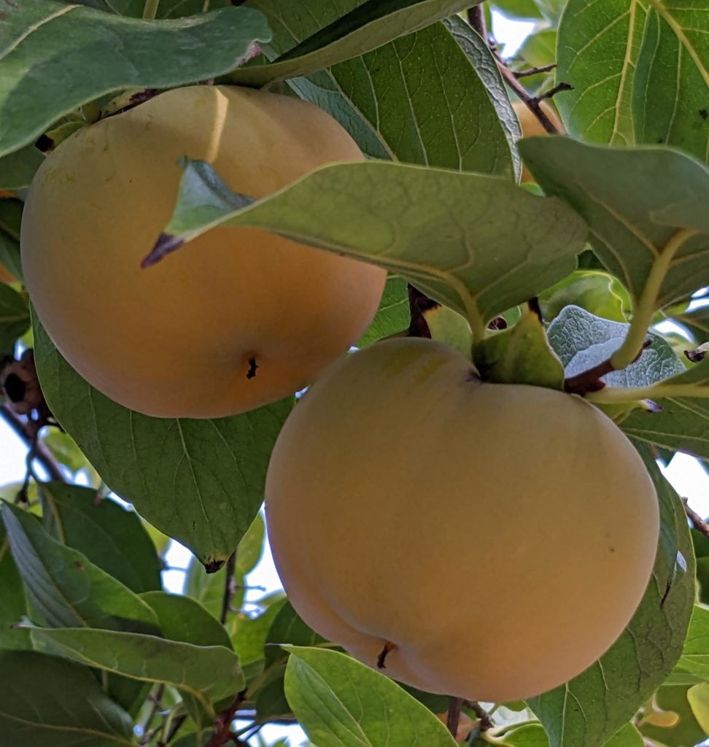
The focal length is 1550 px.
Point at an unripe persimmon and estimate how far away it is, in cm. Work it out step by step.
Location: (457, 524)
Endpoints: (278, 440), (637, 604)
Span in pixels = sqrt((637 - 278)**2 + (604 - 440)**2) = 395 px
Physical span ~ 7.1 cm
Distance = focal length * physical span / span in pixels = 1550 * 7.1 / 395 = 27.9 cm
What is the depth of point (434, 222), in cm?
26.4
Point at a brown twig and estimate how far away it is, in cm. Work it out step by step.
Location: (593, 376)
Endpoints: (565, 391), (651, 343)
Span in pixels = sqrt((651 - 565)**2 + (391 - 343)**2) = 98 px
Physical span ~ 2.0 cm
Distance = focal length * physical span / span in pixels = 1550 * 2.0 / 98 = 31.6 cm
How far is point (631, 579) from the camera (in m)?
0.288
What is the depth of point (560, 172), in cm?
26.6
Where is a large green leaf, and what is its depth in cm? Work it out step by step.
Location: (408, 227)
Endpoints: (181, 191), (575, 254)
Span in pixels = sqrt((575 - 181)**2 + (254 - 191)**2) = 399 px
Physical span ~ 6.8 cm
Distance = focal length * physical span / span in pixels = 1550 * 6.8 / 399 = 26.4 cm
